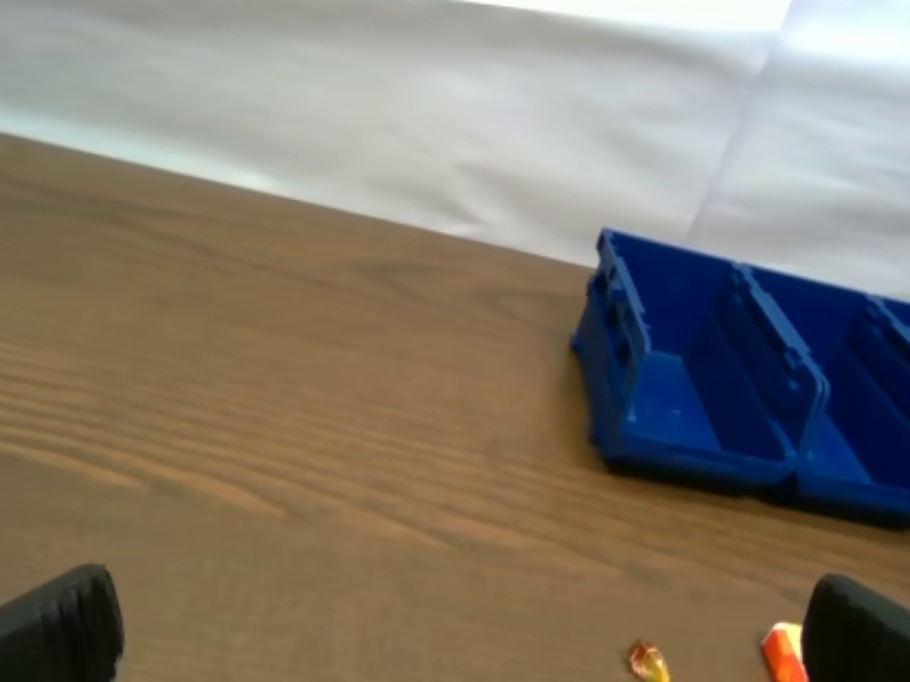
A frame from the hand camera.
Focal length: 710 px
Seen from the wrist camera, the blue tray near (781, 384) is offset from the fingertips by 16.5 centimetres right.
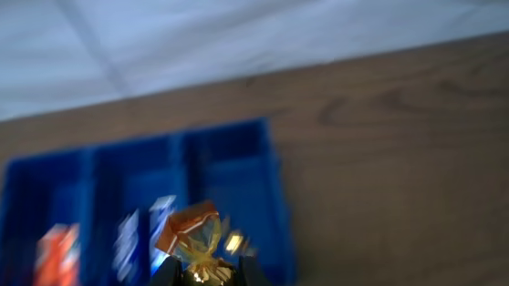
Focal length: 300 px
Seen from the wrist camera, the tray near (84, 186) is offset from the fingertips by 14.3 centimetres left.
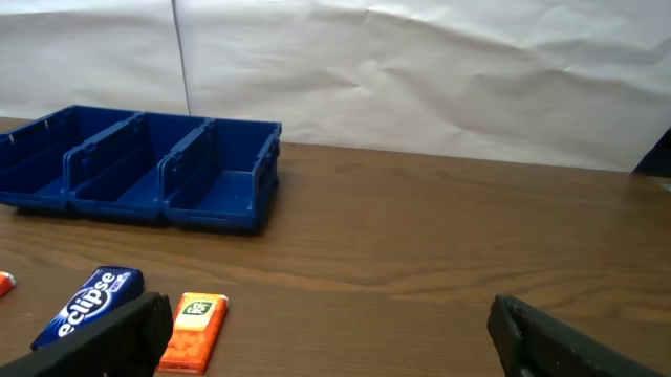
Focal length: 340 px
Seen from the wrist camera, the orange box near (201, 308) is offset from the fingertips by 10.7 centimetres left.
